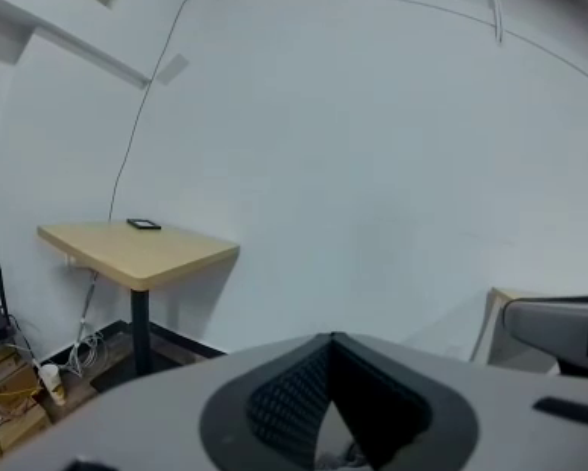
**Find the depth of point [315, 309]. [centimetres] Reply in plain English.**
The depth of point [315, 309] is 96.9 centimetres.

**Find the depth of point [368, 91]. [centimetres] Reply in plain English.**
The depth of point [368, 91] is 81.2 centimetres.

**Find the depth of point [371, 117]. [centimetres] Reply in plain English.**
The depth of point [371, 117] is 82.5 centimetres.

